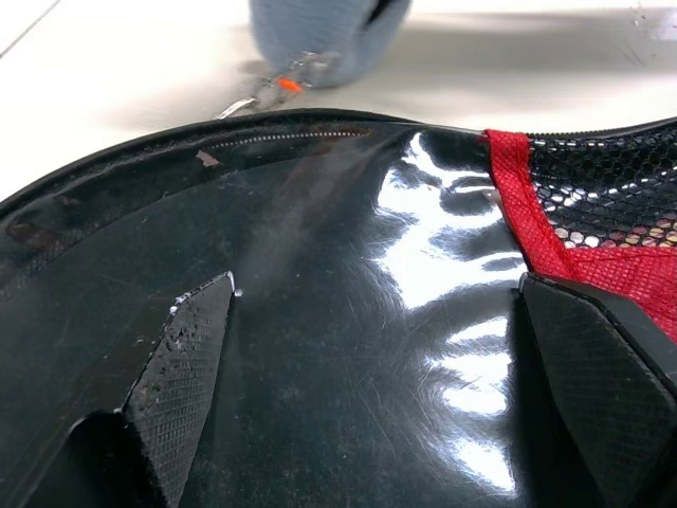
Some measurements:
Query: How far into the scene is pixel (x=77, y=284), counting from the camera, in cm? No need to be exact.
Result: 11cm
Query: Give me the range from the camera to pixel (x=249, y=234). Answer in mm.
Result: 114mm
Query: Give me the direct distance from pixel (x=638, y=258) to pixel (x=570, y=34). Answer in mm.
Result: 148mm
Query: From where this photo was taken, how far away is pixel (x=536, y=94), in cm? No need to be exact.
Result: 17cm
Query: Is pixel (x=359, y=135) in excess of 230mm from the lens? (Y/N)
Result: N
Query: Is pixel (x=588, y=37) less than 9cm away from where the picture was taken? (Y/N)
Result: N
